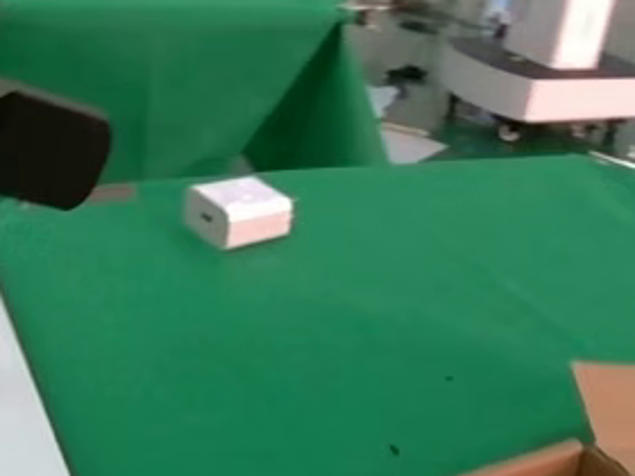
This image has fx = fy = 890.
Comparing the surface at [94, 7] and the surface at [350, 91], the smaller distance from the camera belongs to the surface at [94, 7].
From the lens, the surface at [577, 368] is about 40 centimetres away.
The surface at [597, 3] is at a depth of 305 centimetres.
